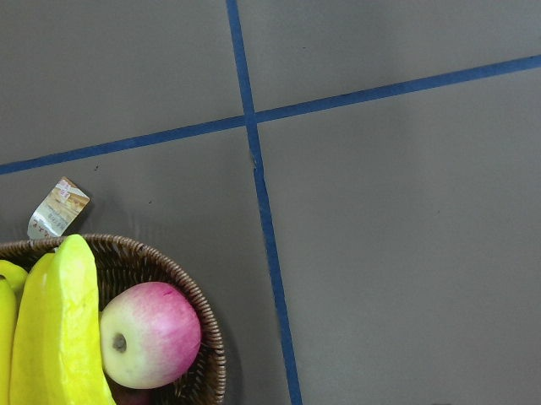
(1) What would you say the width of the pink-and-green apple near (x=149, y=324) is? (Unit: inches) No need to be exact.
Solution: 3 inches.
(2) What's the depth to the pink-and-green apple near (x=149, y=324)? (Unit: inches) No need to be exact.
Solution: 11 inches.
